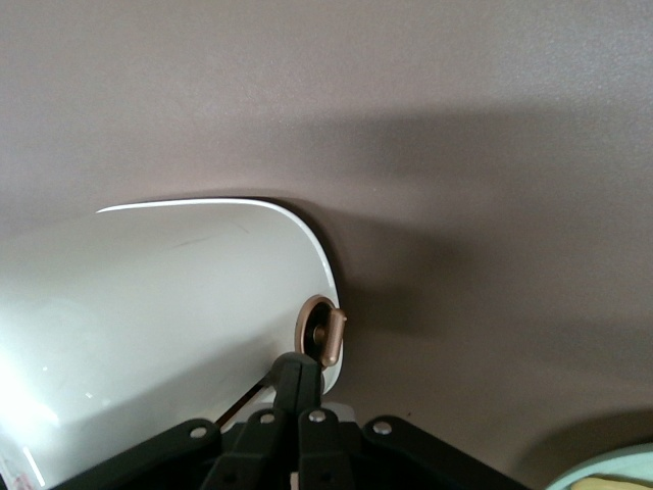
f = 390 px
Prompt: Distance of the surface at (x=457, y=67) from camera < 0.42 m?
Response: yes

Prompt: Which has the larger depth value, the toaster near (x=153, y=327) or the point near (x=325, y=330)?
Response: the point near (x=325, y=330)

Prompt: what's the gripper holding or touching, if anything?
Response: Maybe the copper-coloured lever, contact isn't clear

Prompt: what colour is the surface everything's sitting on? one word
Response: Brownish-grey

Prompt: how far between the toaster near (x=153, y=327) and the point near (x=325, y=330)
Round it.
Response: about 0.09 m

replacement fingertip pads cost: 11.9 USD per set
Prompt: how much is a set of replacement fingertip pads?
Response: A set costs 11.9 USD.

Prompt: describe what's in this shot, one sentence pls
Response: A black gripper is next to a glossy white rounded appliance with a copper-coloured lever, on a plain brownish-grey surface, with part of a pale green-blue item in the bottom right corner.

